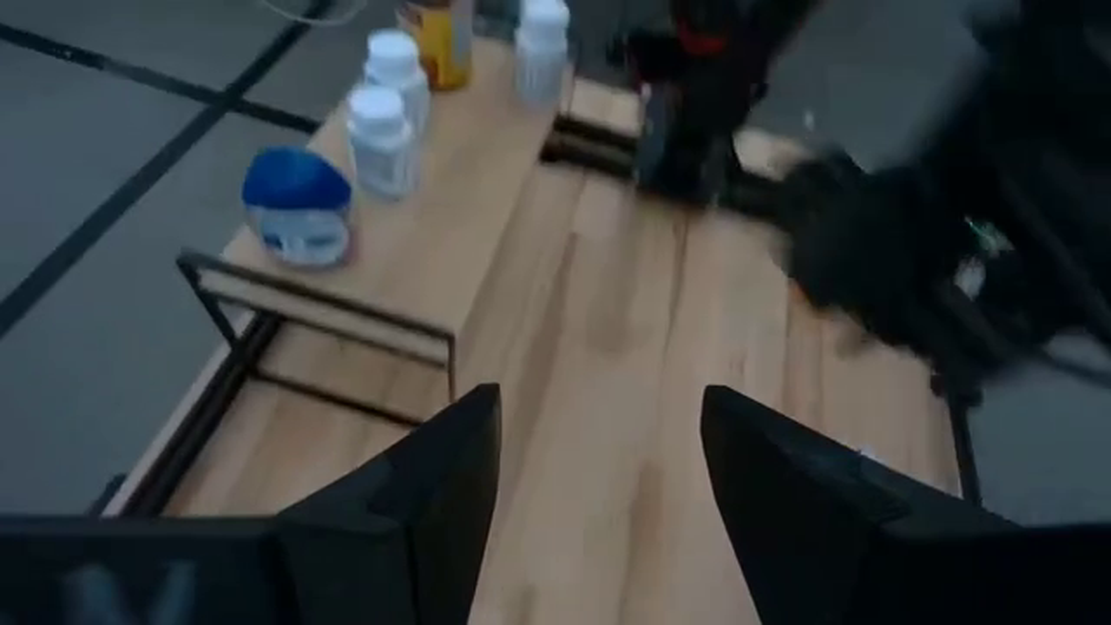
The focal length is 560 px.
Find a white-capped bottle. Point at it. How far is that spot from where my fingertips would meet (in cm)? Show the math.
Where the fingertips would meet: at (611, 416), depth: about 11.0 cm
White-capped bottle: at (379, 131), depth: about 42.7 cm
Forward = object depth - fingertip depth = 42.7 - 11.0 = 31.7 cm
Right of the fingertips: about -14.7 cm
Down from the fingertips: about -16.1 cm
Straight-line distance = sqrt(forward^2 + right^2 + down^2) = sqrt(31.7^2 + (-14.7)^2 + (-16.1)^2) = 38.5 cm
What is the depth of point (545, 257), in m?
0.668
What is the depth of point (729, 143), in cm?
74.3
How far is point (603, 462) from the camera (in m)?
0.543
